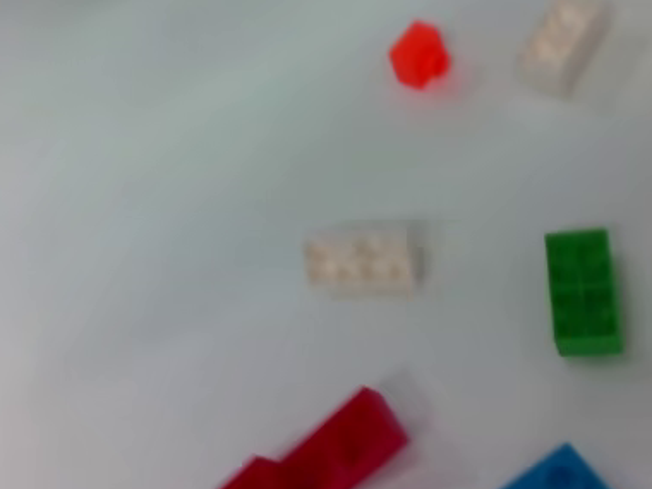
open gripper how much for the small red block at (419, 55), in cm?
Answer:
2.0 centimeters, roughly.
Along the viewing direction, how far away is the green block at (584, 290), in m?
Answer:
Maybe 0.269 meters.
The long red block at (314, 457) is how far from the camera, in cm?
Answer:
Close to 26.8 centimeters.
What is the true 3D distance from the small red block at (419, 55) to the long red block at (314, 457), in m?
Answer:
0.131 meters
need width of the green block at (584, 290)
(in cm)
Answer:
Something like 1.6 centimeters.
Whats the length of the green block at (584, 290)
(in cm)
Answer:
3.4 centimeters end to end.
